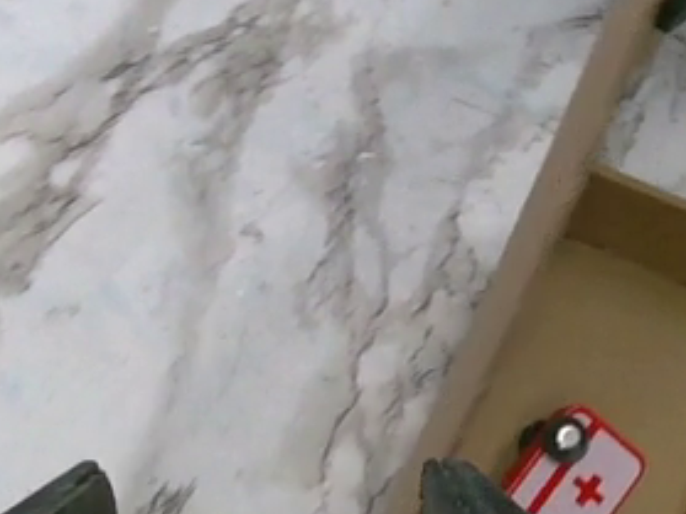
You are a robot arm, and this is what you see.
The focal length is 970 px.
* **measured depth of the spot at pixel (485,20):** 43.6 cm
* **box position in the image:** (674,375)
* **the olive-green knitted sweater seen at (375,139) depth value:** olive-green knitted sweater not visible
